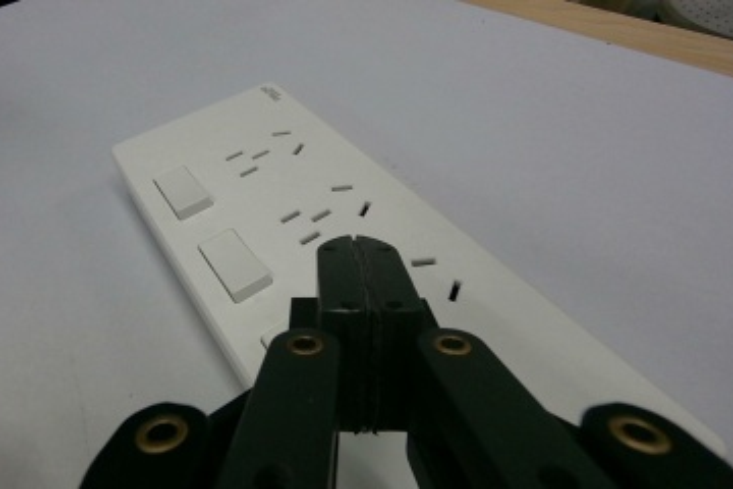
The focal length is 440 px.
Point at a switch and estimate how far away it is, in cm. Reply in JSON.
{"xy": [241, 272], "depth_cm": 14.2}
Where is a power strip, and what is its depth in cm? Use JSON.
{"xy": [253, 186], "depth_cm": 16.9}
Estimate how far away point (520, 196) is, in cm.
19.0
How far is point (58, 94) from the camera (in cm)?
27.2
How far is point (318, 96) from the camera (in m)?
0.250
